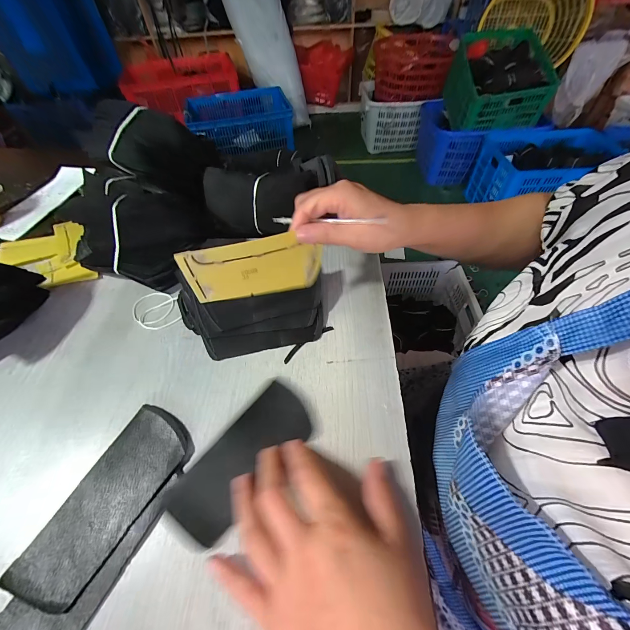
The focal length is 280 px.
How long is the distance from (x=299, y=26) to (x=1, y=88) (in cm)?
198.0

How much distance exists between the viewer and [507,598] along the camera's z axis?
0.572 feet

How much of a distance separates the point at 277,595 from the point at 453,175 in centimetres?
203.8

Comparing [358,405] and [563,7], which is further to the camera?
[563,7]

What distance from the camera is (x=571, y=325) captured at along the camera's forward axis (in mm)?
181

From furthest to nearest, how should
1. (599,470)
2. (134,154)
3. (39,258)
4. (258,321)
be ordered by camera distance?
(39,258), (134,154), (258,321), (599,470)

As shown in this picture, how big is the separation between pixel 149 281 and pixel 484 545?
422 millimetres

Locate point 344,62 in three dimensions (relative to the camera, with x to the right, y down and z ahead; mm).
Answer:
(219, -1864, 2060)

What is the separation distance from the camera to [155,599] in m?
0.203

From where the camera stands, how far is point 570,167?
1336 mm

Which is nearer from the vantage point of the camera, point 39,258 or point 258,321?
point 258,321

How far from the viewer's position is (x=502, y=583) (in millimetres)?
176

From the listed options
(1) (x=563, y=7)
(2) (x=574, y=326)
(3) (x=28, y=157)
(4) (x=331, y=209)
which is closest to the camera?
(2) (x=574, y=326)

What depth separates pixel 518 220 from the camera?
1.060 ft

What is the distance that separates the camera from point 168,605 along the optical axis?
0.657ft

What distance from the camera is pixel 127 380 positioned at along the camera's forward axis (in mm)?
306

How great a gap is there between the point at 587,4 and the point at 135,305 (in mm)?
2428

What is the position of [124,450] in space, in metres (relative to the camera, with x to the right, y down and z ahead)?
(-0.177, 0.126, 0.259)

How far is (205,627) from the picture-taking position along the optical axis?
0.192 metres

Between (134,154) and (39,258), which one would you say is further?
(39,258)

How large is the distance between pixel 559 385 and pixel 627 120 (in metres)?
2.593

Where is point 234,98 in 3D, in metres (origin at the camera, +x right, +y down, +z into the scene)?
(-0.533, -1.432, 1.847)

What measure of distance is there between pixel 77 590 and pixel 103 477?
2.87 inches
